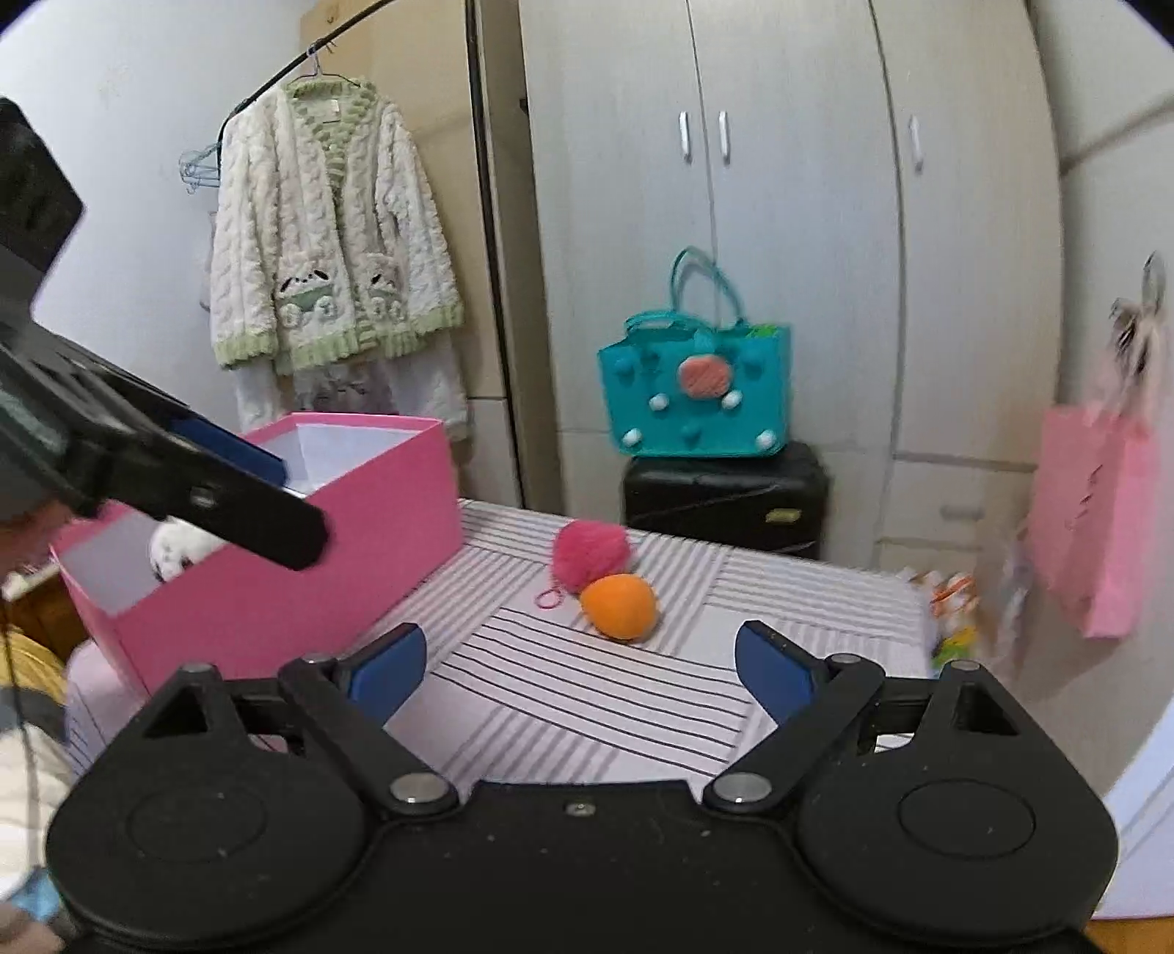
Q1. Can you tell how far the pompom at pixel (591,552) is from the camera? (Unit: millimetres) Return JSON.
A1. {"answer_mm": 374}

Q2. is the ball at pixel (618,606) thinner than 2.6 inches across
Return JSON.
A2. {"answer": true}

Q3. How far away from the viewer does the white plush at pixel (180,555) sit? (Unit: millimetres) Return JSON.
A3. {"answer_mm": 341}

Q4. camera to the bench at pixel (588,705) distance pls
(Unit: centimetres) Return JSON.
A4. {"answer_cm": 29.0}

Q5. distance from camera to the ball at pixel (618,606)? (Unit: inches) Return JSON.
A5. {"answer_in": 12.9}

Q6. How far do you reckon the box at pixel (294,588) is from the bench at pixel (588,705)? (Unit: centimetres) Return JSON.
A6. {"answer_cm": 18.7}

